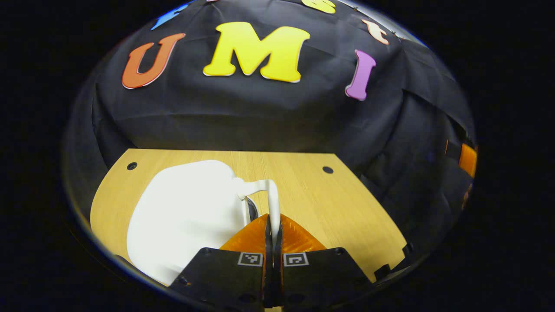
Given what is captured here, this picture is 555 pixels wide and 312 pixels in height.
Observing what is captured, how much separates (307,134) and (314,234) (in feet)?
1.383

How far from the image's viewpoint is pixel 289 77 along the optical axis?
39.1 centimetres

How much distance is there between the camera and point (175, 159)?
421 millimetres

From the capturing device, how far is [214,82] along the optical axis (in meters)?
0.347

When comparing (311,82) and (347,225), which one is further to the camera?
(311,82)

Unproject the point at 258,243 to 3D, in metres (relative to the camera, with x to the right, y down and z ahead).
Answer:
(-0.014, 0.072, 0.082)

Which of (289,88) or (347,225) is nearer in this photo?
(347,225)

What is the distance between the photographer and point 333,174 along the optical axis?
0.542 meters

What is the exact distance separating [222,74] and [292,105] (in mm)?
275

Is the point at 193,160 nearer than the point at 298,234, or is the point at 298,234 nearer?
the point at 298,234

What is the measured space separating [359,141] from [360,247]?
579mm

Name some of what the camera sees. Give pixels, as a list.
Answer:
- white suitcase (186, 216)

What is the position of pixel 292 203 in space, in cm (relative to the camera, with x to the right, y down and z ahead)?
(4.7, 15.2, 37.7)

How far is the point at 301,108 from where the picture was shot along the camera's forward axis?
18.60 inches

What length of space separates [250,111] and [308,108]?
0.711 feet

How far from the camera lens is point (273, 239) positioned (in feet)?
0.299

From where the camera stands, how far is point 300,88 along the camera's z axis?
1.385ft

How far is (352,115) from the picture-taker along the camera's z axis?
53.3cm
